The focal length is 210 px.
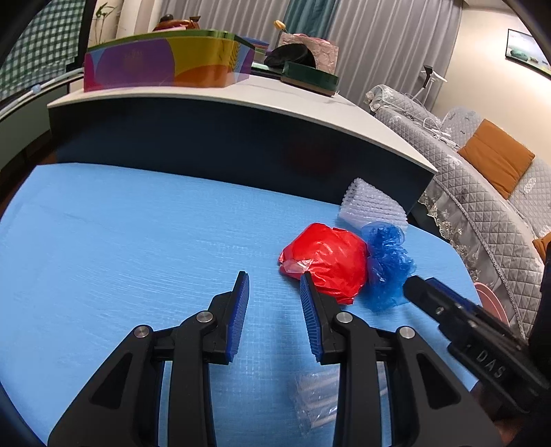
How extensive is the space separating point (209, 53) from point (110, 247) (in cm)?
22.3

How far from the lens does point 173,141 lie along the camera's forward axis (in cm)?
20.3

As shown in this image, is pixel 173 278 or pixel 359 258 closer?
pixel 173 278

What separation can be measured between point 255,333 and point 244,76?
1.287 ft

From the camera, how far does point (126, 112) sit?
17.3 cm

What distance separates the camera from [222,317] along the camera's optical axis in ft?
0.265

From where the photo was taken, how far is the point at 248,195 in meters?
0.231

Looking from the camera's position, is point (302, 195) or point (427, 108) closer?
point (302, 195)

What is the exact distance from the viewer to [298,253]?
16.7 cm

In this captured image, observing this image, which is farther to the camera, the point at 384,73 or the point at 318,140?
the point at 384,73

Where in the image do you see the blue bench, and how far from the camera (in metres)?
[121, 241], 0.150 metres

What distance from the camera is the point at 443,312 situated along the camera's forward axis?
3.80 inches

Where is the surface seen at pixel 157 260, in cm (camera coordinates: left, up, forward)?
(9.5, -2.9, 14.9)

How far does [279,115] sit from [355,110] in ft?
0.906

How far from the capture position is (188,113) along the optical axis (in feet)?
0.601

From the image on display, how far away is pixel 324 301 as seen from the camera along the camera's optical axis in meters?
0.092

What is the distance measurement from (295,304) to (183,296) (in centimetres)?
8.5

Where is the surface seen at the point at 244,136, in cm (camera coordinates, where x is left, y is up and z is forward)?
(3.2, 9.0, 20.2)
